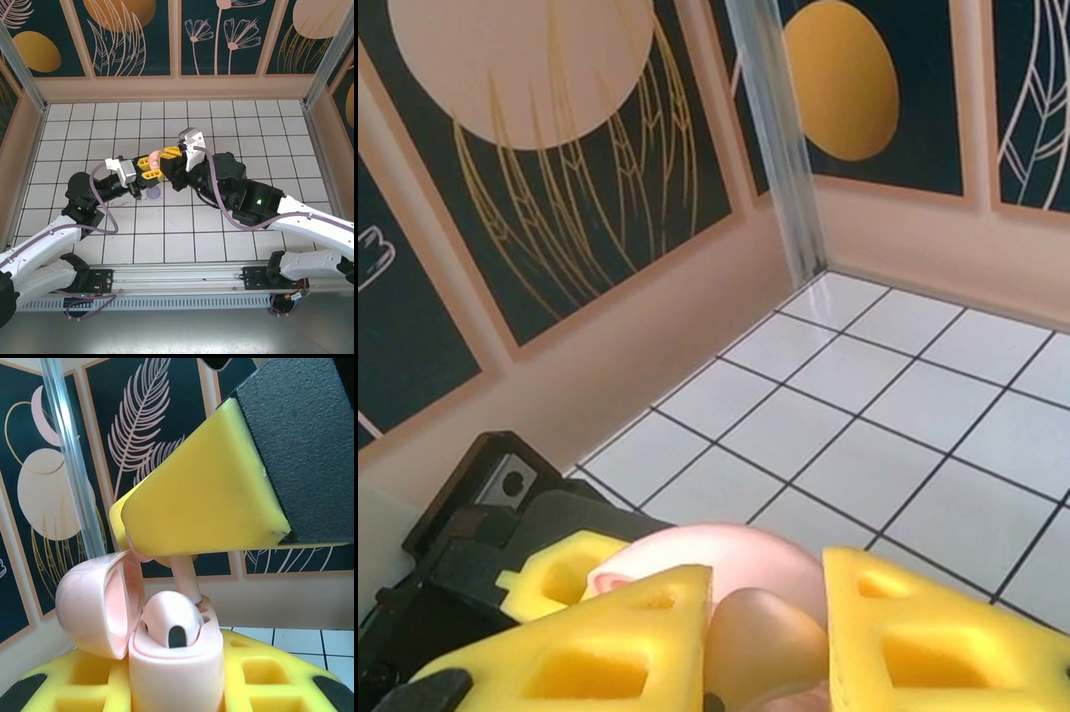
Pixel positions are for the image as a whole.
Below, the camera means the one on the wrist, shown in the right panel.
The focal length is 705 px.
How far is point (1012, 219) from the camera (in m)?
0.714
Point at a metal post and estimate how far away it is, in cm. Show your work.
Position in the image: (776, 100)
Opposite edges: (747, 95), (791, 85)
Span in the image = √((791 − 747)² + (95 − 85)²) = 45 px
True span ≈ 5.3 cm
Depth = focal length × true span / span in the image = 705 × 5.3 / 45 = 83.0 cm
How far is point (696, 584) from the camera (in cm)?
8.1
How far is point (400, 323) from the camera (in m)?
0.627
